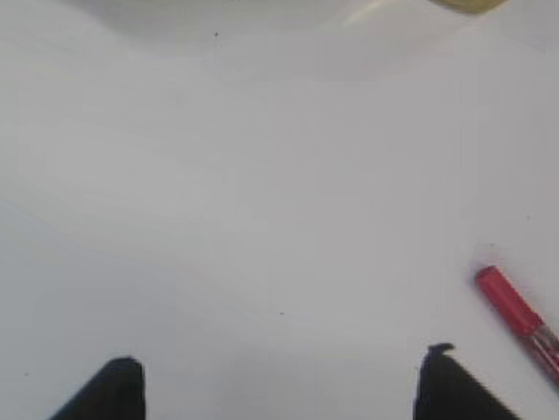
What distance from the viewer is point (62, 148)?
30.0cm

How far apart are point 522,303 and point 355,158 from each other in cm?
10.0

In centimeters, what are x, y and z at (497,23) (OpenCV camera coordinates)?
(10.2, -8.7, 33.8)

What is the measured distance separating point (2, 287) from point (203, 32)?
0.138 meters

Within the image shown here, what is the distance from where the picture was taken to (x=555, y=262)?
0.335 m

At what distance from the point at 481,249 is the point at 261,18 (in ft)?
0.476

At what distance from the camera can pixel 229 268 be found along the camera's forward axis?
0.309 m

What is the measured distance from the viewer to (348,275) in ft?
1.042

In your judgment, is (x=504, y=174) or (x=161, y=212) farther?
(x=504, y=174)

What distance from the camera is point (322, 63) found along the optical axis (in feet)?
1.056

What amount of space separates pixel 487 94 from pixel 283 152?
10.1 centimetres

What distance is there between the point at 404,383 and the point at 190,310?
0.101 m

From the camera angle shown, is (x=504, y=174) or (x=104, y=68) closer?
(x=104, y=68)

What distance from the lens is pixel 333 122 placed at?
32.1cm

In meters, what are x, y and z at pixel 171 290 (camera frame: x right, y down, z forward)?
(-0.046, 0.034, 0.304)

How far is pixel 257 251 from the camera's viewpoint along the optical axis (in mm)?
311

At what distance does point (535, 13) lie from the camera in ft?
1.119

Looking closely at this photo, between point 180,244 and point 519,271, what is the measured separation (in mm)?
156

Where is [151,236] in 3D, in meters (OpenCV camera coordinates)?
(-0.055, 0.011, 0.304)

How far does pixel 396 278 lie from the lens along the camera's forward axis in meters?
0.322
